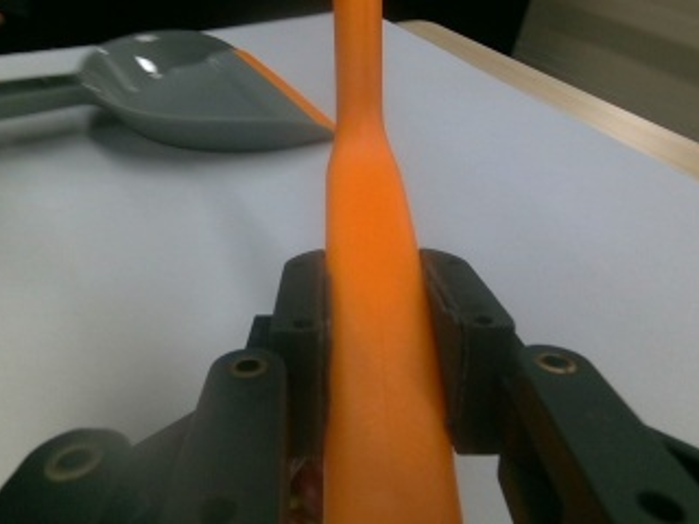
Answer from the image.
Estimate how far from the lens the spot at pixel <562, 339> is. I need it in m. 0.209 m
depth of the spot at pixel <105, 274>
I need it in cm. 22.0 cm
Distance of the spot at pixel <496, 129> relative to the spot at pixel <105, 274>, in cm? 27.8 cm
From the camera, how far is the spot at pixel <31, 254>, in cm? 22.7 cm
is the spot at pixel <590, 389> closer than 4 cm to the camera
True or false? False
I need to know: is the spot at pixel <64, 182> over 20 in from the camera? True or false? False
